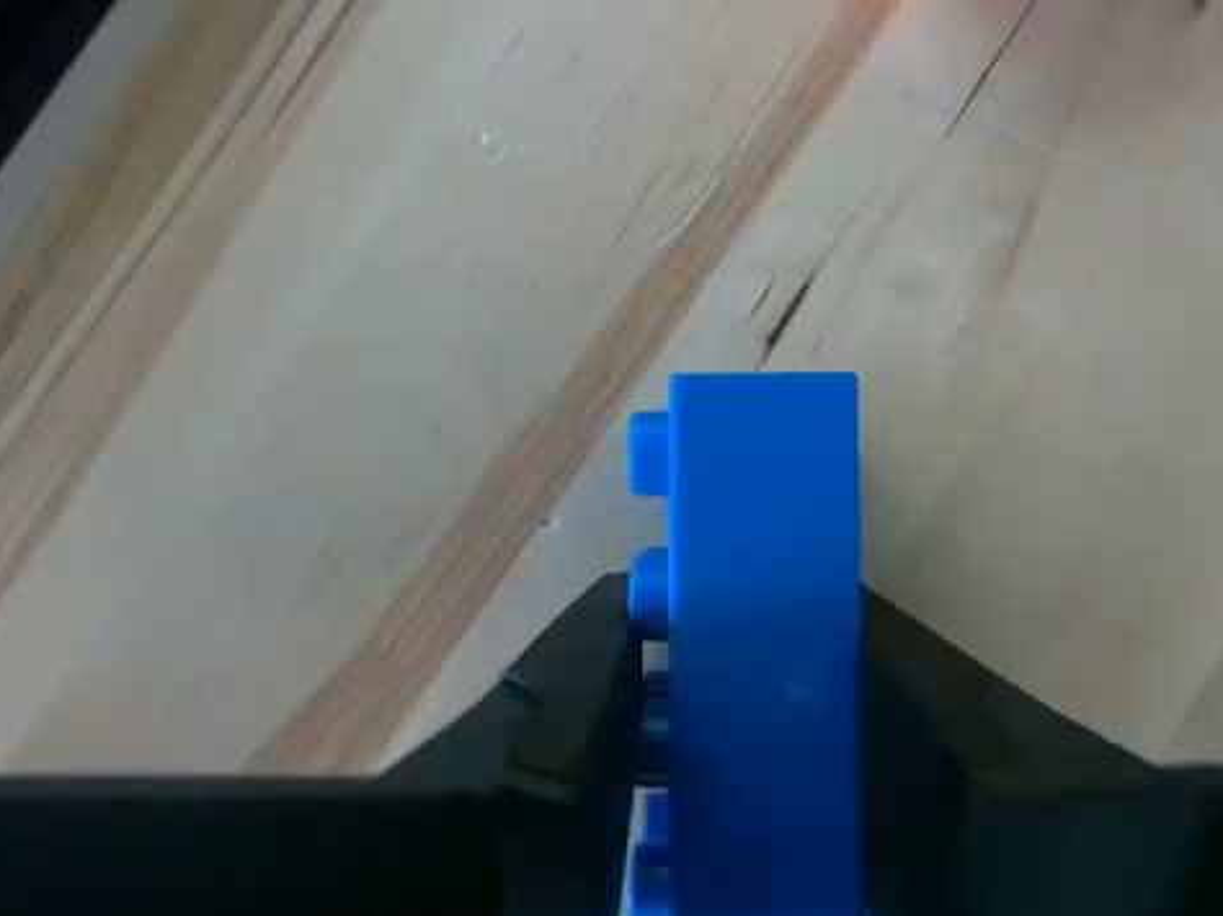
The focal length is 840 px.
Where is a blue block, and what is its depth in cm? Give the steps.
Pixel: (754, 442)
Opposite edges: (669, 651), (860, 648)
Size in pixels = sqrt((860 - 669)**2 + (651 - 648)**2) = 191 px
Actual size ~ 1.9 cm
Distance = focal length * actual size / size in pixels = 840 * 1.9 / 191 = 8.4 cm
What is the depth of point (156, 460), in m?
0.117
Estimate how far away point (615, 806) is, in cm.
8.1
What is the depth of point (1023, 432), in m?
0.113
